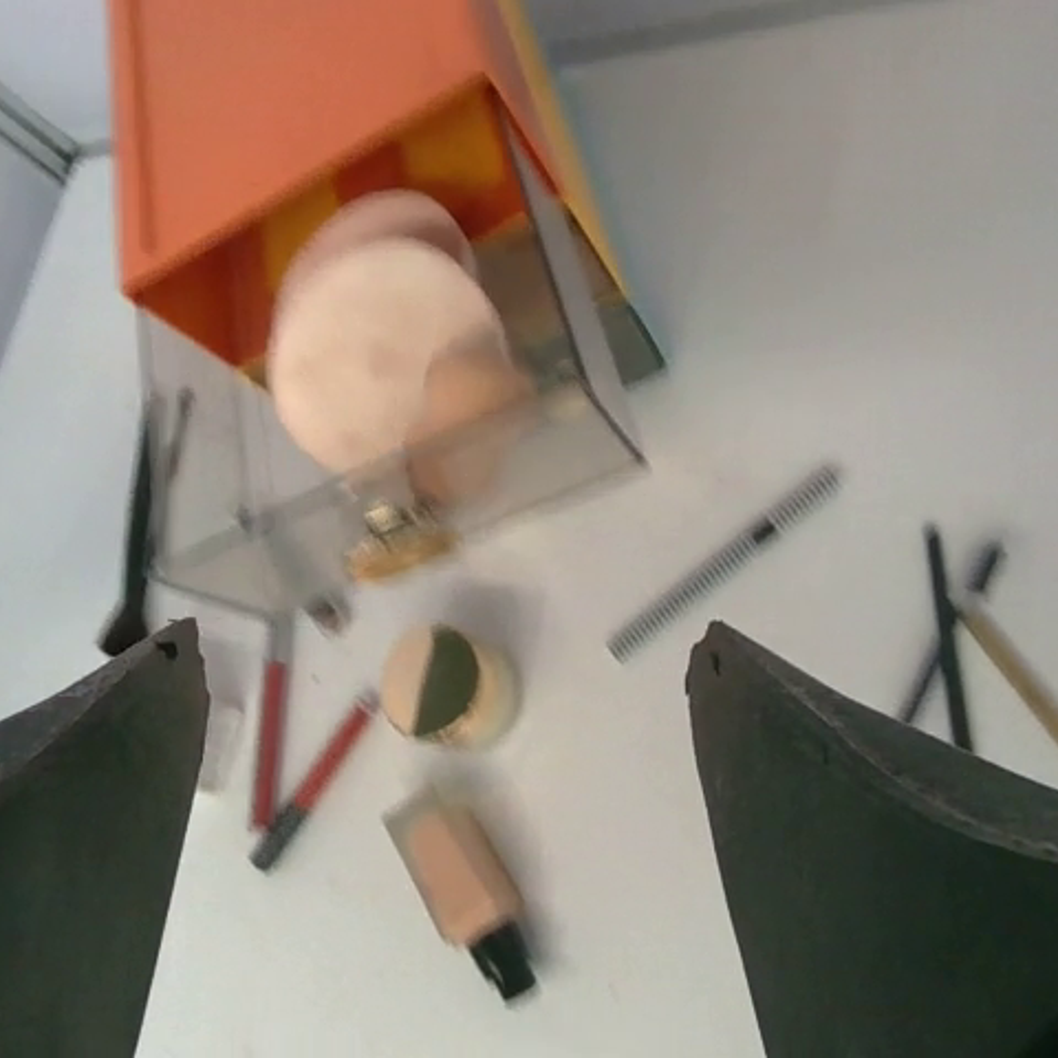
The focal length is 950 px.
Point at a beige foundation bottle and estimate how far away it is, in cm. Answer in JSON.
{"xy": [466, 887], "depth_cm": 41.8}
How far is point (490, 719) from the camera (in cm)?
44.7
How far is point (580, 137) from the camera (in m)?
0.566
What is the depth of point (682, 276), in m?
0.502
